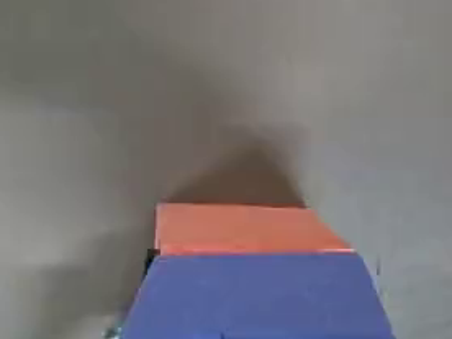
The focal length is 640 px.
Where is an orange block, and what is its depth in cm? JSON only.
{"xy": [190, 228], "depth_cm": 21.6}
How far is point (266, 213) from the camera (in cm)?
24.0
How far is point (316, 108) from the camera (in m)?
0.247
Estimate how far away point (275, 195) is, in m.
0.251
